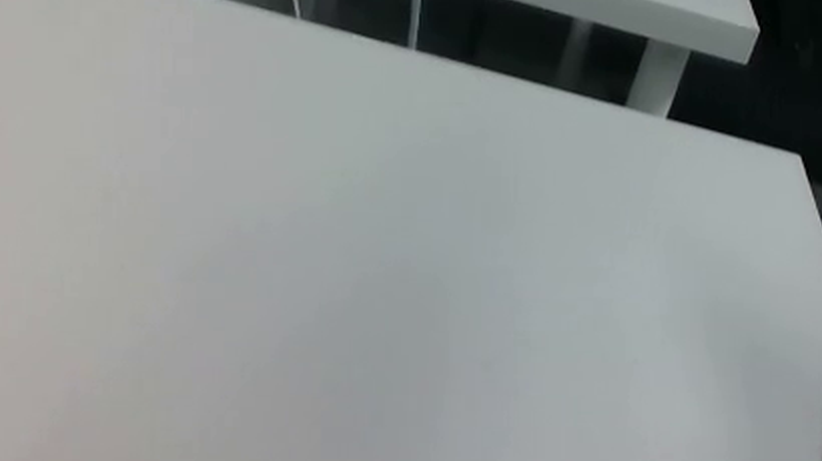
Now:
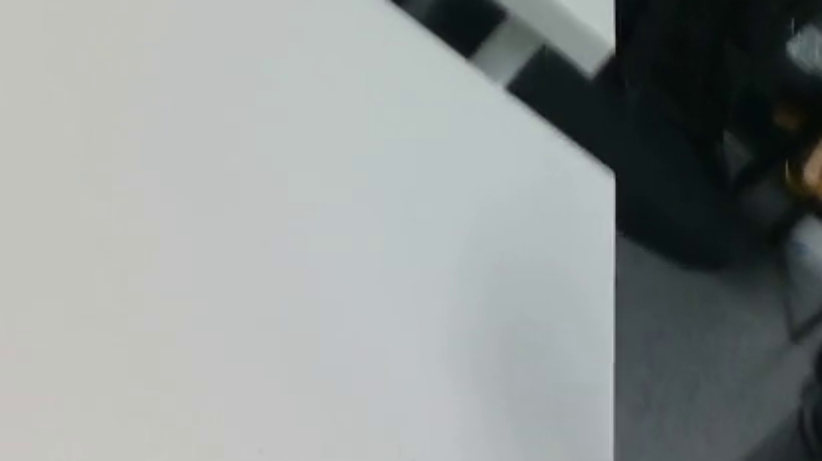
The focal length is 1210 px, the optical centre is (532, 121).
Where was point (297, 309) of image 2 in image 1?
[543, 404]
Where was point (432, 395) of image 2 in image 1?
[696, 439]
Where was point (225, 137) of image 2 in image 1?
[426, 270]
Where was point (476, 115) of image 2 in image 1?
[647, 155]
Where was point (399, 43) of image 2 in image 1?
[553, 116]
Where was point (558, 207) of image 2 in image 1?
[757, 211]
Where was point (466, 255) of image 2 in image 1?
[683, 293]
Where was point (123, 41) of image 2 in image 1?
[310, 220]
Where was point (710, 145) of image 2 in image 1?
out of view
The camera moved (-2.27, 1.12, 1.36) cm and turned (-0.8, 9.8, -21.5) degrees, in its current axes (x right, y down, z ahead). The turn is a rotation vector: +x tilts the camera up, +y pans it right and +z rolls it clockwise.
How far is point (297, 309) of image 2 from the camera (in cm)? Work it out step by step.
Match in image 1: (543, 404)
Lens distortion: small
Without the rotation = (543, 404) rotated by (0.8, -9.8, 21.5) degrees = (235, 337)
Parallax in x = 235 - 297 = -62 px
Pixels from centre = 235 - 532 = -297 px
Depth = (focal length · move right - pixels from centre · move ahead) / parallax = (1210 · (-2.27) - (-297) · 1.36) / (-62) = (-2746.7 - (-403.92)) / (-62) = -2342.78 / (-62) = 37.8 cm
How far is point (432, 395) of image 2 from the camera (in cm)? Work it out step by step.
Match in image 1: (696, 439)
Lens distortion: small
Without the rotation = (696, 439) rotated by (0.8, -9.8, 21.5) degrees = (368, 421)
Parallax in x = 368 - 432 = -64 px
Pixels from centre = 368 - 532 = -164 px
Depth = (focal length · move right - pixels from centre · move ahead) / parallax = (1210 · (-2.27) - (-164) · 1.36) / (-64) = (-2746.7 - (-223.04)) / (-64) = -2523.66 / (-64) = 39.4 cm
